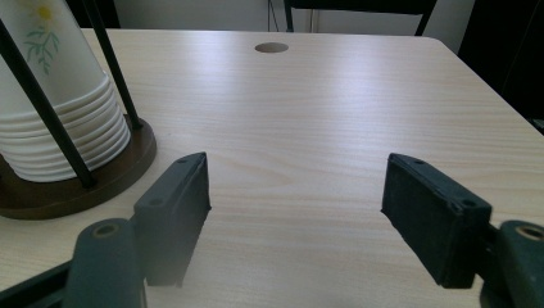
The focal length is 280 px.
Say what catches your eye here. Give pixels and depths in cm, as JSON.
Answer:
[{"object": "dark round holder", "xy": [98, 186], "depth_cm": 16.7}]

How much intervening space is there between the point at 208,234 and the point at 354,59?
30.0 centimetres

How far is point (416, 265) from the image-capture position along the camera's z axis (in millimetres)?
136

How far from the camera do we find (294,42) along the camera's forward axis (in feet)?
1.375

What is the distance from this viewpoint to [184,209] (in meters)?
0.081

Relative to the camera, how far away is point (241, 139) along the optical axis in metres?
0.223

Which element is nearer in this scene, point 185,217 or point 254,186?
point 185,217

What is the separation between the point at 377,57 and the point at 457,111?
14.7cm

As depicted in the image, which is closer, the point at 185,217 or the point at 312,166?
the point at 185,217

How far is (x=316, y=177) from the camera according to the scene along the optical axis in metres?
0.186

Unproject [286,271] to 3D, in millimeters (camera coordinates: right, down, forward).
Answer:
(7, 57, 135)

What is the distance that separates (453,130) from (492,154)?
1.37 inches

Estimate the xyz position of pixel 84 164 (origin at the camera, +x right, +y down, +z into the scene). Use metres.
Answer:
(-0.108, 0.006, 0.159)

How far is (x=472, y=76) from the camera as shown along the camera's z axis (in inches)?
12.24

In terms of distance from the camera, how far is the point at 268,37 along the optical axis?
44.2 centimetres

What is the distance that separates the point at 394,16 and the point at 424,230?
4.930 ft

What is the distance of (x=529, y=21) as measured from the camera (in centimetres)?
96.0

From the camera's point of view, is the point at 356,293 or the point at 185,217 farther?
the point at 356,293
